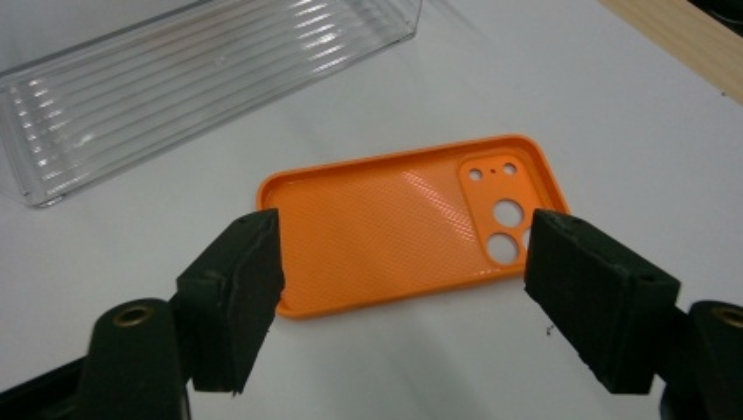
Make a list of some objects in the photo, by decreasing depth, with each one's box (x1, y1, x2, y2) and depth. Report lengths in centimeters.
1. clear plastic tray: [0, 0, 421, 205]; 22.6 cm
2. orange phone case: [258, 135, 568, 318]; 19.6 cm

